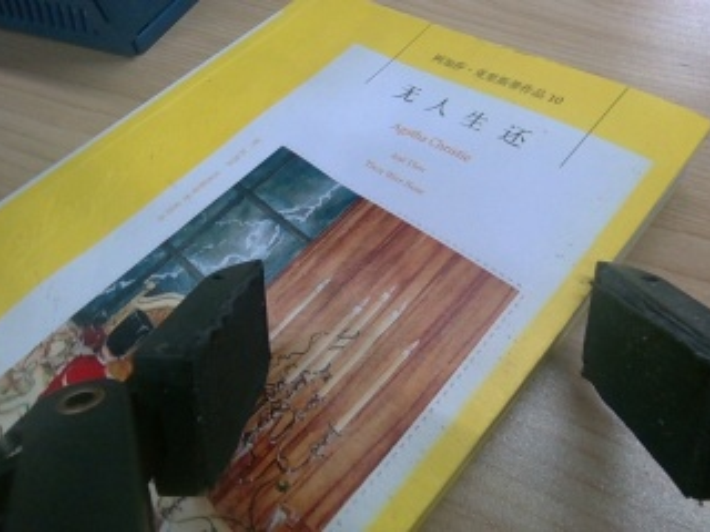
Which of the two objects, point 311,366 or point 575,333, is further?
point 575,333

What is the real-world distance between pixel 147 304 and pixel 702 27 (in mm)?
199

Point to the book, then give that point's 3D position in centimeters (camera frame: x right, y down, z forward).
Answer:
(360, 256), at (0.1, -0.2, 10.2)

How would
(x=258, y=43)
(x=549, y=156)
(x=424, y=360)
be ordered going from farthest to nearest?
(x=258, y=43) → (x=549, y=156) → (x=424, y=360)

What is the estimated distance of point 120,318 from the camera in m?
0.103

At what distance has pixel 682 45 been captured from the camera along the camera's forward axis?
159 mm

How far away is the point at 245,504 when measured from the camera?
7.9cm

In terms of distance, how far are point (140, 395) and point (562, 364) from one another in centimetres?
9.0

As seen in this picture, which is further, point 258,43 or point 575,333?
point 258,43

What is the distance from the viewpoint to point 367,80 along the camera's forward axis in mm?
149

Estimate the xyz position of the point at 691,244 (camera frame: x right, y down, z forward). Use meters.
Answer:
(0.089, -0.006, 0.121)

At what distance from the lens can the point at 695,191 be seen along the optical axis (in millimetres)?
129

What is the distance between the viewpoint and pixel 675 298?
0.233 ft

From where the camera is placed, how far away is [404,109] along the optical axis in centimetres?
13.5

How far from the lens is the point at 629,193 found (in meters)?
0.099

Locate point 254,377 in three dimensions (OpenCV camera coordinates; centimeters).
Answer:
(-1.7, 1.9, 8.4)

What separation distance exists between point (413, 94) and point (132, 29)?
0.131 meters

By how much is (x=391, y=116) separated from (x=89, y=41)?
15.4cm
